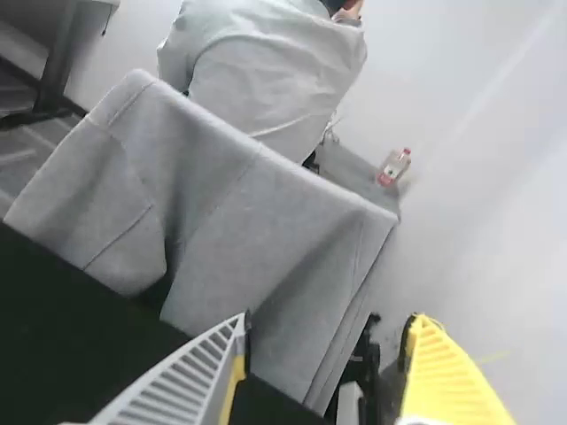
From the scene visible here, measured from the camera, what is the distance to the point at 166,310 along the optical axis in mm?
576

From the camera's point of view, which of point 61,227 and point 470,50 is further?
point 470,50

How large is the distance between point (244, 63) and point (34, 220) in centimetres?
39.9

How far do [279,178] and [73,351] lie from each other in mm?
305

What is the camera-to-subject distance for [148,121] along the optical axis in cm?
51.2

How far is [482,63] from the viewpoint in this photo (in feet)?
5.51

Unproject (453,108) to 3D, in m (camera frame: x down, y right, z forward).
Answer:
(-0.432, 0.780, 1.757)

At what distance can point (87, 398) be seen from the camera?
40.3 cm

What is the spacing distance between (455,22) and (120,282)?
67.24 inches

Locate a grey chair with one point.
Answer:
[221,231]

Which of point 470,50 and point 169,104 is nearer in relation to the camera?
point 169,104

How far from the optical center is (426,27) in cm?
170.2

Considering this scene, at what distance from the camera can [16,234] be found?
0.49m

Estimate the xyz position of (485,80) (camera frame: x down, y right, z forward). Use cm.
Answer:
(-53.6, 88.6, 169.6)

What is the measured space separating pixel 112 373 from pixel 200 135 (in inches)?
11.60

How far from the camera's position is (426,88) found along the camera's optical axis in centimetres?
176.5

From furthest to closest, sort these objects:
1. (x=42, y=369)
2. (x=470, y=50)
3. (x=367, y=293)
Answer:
(x=470, y=50), (x=367, y=293), (x=42, y=369)

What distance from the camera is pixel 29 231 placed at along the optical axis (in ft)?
1.73
